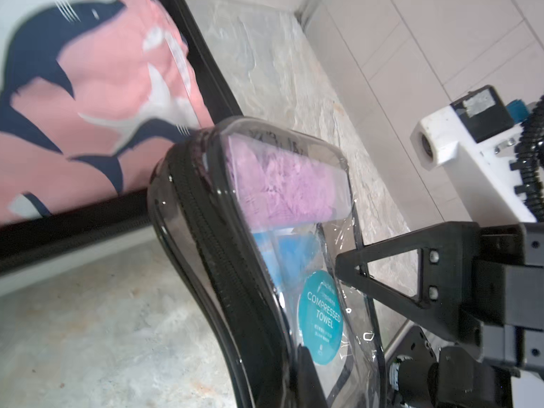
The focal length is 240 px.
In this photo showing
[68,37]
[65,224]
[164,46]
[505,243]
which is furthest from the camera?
[164,46]

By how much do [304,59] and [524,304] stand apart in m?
0.60

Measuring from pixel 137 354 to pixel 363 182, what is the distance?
479mm

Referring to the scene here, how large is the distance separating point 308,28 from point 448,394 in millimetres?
760

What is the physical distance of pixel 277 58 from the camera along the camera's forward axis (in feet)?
1.74

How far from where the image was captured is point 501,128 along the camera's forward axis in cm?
15.0

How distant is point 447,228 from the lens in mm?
146

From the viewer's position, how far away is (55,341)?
221mm

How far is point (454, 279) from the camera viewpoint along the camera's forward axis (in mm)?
139

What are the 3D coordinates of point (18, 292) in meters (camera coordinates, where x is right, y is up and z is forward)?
(-0.226, -0.074, 0.223)

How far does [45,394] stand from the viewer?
0.673 ft

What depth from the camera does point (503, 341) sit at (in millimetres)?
111

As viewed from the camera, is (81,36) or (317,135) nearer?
(81,36)

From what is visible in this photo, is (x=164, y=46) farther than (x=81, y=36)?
Yes

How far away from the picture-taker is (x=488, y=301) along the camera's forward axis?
4.83 inches

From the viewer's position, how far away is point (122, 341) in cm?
24.0

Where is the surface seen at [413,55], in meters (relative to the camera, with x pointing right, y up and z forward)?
(0.316, 0.305, 0.524)

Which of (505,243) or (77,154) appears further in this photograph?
(77,154)

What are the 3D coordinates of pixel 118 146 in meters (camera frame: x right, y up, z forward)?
(-0.139, 0.048, 0.230)

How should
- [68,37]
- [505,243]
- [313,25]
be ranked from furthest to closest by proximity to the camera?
[313,25] > [68,37] > [505,243]

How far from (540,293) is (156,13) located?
38.1 cm

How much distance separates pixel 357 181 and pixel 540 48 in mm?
349

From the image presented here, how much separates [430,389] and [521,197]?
0.30 metres
